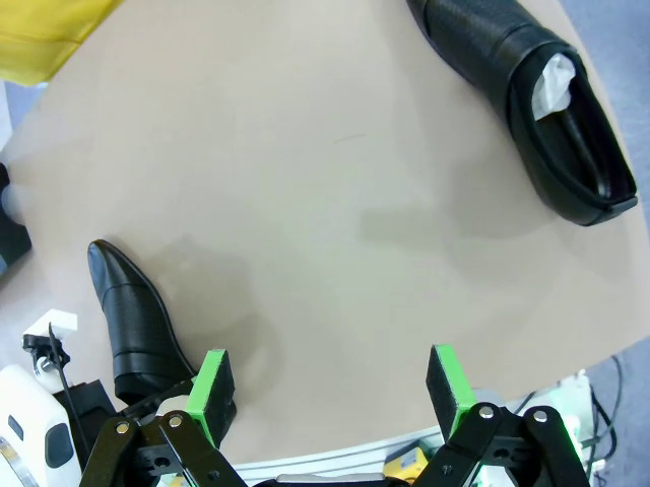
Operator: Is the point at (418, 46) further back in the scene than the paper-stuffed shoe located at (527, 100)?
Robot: Yes
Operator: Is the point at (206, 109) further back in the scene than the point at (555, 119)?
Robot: Yes
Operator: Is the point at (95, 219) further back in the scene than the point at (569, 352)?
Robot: Yes
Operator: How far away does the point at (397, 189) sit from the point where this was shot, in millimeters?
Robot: 309
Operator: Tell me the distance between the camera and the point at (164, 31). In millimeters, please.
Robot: 322
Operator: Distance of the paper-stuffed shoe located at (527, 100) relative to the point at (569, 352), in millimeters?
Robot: 255
